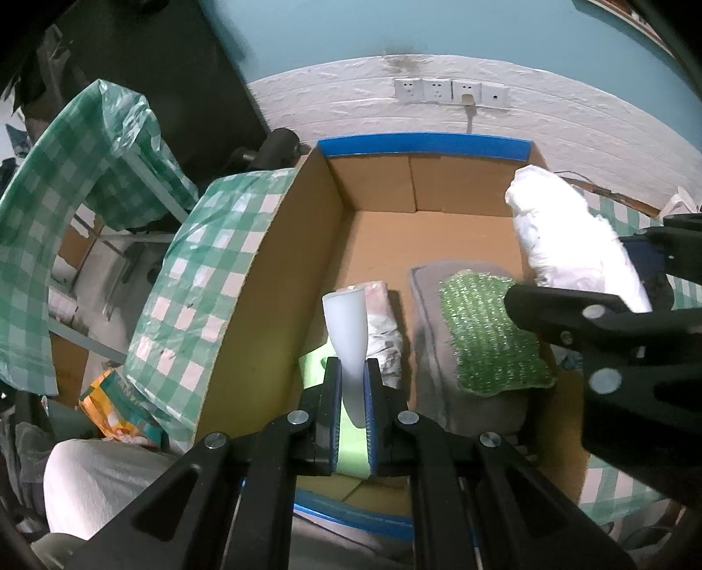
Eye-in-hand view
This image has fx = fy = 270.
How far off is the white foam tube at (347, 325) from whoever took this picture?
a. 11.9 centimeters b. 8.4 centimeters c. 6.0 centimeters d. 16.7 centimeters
a
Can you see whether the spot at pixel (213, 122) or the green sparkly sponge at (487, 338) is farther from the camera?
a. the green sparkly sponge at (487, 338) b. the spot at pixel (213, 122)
b
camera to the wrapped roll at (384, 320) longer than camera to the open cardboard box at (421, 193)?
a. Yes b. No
b
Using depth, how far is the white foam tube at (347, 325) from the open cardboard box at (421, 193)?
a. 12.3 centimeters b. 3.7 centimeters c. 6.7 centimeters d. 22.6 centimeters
d
